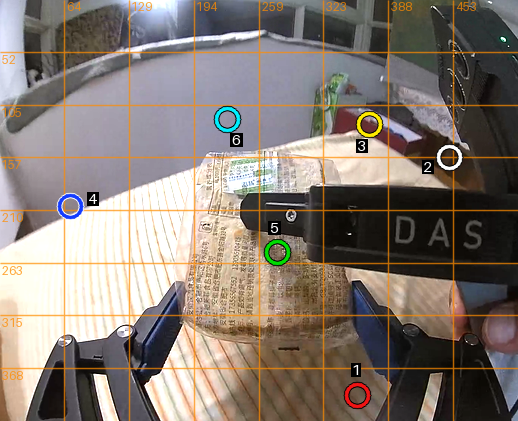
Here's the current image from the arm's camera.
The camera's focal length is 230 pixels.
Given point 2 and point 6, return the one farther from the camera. Point 2
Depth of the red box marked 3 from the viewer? 0.66 m
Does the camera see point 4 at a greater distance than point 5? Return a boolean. True
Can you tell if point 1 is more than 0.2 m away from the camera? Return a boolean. False
